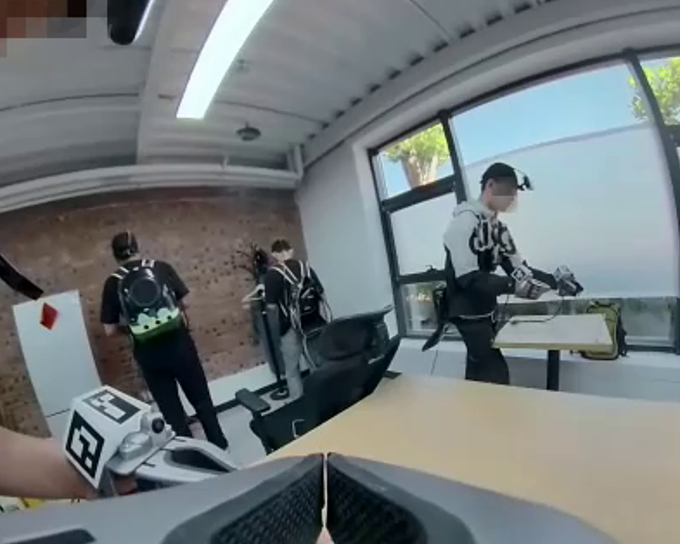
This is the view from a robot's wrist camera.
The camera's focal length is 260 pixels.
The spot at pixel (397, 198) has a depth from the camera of 2.77 m.
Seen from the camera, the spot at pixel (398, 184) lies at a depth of 2.79 m.
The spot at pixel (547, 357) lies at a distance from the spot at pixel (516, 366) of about 0.52 m.
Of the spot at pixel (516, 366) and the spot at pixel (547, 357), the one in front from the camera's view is the spot at pixel (547, 357).
